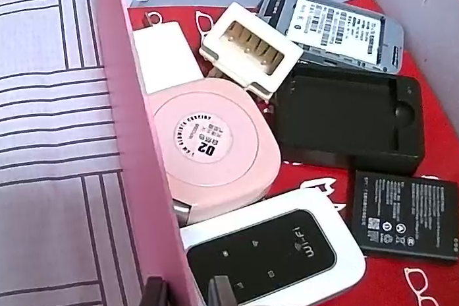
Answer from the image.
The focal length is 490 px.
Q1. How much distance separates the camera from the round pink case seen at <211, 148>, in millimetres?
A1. 244 mm

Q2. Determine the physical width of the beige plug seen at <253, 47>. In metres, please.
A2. 0.052 m

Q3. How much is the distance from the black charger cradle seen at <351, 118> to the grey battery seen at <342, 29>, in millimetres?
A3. 71 mm

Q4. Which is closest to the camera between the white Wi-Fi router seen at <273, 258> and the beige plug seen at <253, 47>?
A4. The white Wi-Fi router

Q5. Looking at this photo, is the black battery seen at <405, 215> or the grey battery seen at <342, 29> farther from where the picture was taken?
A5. The grey battery

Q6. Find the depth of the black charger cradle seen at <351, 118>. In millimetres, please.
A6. 271 mm

